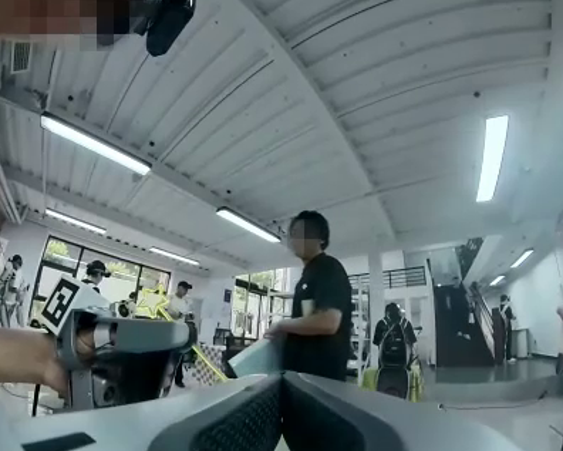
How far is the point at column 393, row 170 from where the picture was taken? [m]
about 2.42 m
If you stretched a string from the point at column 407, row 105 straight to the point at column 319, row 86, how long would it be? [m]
about 0.80 m
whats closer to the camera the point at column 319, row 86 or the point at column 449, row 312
the point at column 319, row 86
